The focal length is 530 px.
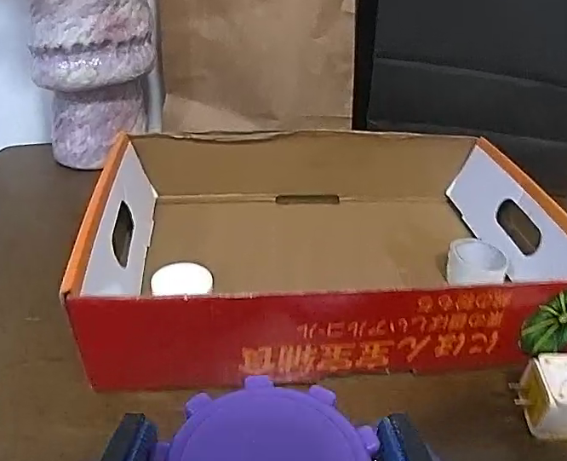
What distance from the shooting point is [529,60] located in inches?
18.73

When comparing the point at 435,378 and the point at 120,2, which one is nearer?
the point at 435,378

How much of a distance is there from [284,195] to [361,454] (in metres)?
0.385

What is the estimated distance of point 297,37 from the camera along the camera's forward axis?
50.8 cm

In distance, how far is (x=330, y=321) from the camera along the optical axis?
0.264 meters

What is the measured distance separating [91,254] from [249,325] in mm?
100

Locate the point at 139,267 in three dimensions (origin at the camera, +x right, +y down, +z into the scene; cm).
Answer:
(-10.1, 2.5, 35.8)

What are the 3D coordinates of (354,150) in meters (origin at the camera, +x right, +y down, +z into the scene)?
(0.063, -0.072, 0.463)

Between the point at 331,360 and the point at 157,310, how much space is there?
0.330ft

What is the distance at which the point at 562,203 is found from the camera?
0.534 m

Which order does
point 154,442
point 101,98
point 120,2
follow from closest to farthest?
point 154,442, point 120,2, point 101,98

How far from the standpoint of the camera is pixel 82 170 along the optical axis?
52.9cm

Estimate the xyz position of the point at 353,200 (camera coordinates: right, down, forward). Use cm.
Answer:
(6.5, -2.8, 48.7)

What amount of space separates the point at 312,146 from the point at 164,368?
0.831 ft

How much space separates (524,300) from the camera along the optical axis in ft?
0.907

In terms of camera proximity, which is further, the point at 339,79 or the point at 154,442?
the point at 339,79

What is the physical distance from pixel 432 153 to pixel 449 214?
0.193 feet

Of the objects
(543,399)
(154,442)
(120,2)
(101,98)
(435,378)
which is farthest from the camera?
(101,98)

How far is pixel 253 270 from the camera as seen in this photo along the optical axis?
38.4cm

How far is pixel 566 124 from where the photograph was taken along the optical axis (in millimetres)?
507

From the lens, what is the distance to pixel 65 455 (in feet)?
0.775

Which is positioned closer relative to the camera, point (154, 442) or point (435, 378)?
point (154, 442)

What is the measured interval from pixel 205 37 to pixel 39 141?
0.880ft
